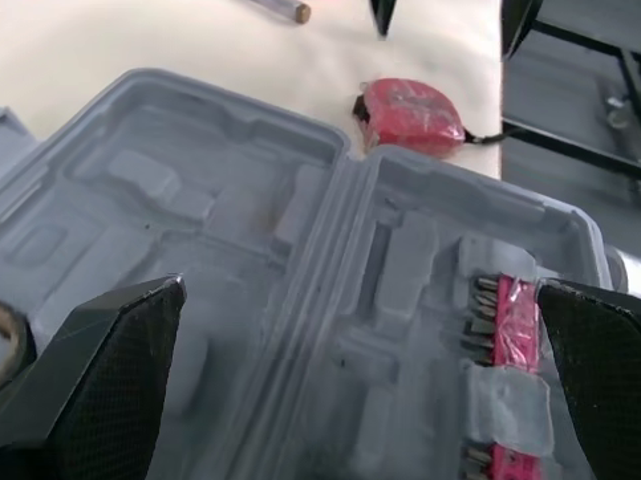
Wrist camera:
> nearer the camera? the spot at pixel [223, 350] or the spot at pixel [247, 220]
The spot at pixel [223, 350] is nearer the lens.
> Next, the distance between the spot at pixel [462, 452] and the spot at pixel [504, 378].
approx 3.1 centimeters
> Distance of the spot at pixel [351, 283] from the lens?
That's 20.2 centimeters.
